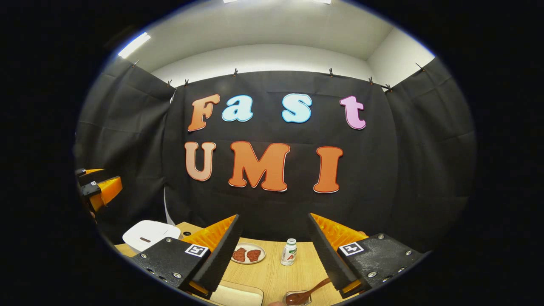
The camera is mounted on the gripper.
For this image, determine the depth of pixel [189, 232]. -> 62.2 centimeters
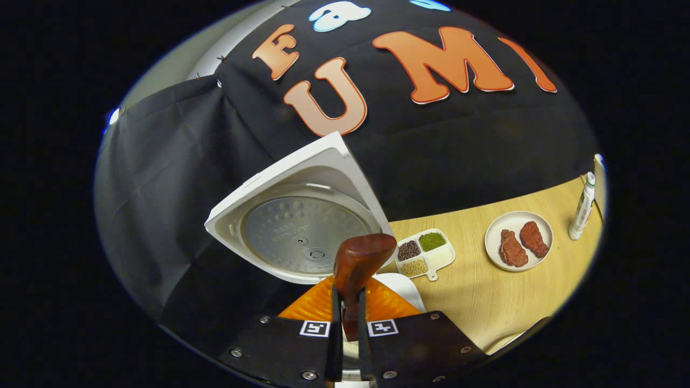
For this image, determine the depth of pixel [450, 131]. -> 39.4 centimeters
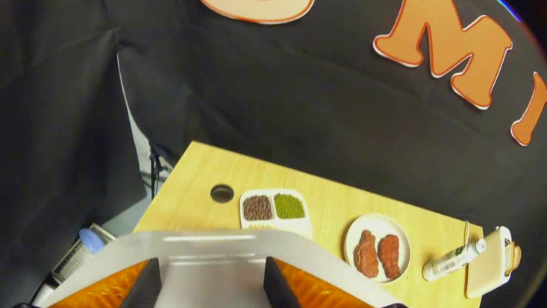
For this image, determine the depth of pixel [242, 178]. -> 58.3 centimeters
